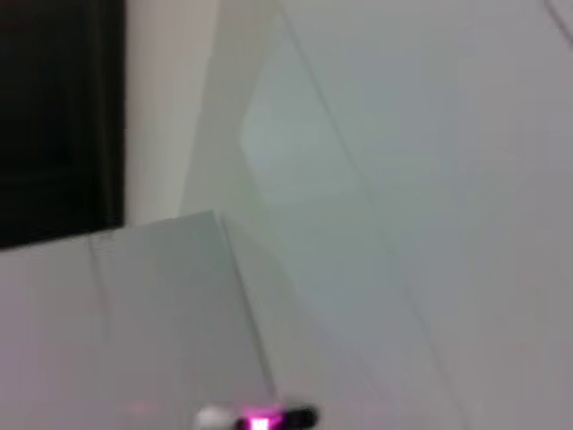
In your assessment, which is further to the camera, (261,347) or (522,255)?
(261,347)

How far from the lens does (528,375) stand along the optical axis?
1.718ft

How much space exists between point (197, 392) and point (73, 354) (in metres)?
0.287

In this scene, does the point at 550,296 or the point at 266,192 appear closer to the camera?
the point at 550,296

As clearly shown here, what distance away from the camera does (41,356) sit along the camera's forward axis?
1199 mm

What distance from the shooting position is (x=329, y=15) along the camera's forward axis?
0.694 metres

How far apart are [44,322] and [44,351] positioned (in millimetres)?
66

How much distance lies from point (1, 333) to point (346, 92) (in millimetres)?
968

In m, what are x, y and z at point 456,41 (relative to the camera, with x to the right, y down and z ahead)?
(0.153, -0.164, 0.513)

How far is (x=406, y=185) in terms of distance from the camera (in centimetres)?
63.3

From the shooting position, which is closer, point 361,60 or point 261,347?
point 361,60

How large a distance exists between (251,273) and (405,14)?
2.455 feet

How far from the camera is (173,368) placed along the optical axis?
1.236m

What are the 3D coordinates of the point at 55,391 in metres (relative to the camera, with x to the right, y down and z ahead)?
(-0.508, 0.375, 1.171)

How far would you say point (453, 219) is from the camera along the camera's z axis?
57.3 centimetres

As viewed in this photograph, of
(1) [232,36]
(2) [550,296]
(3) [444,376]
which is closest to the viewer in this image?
(2) [550,296]

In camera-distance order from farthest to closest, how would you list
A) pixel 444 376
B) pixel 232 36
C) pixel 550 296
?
pixel 232 36 > pixel 444 376 > pixel 550 296

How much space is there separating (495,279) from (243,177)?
67.3 centimetres

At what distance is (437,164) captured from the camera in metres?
0.577

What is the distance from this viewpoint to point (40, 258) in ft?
4.272

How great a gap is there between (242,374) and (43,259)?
0.547 m

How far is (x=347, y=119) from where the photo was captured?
2.339 feet

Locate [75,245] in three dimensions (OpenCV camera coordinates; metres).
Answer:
(-0.528, 0.071, 1.329)
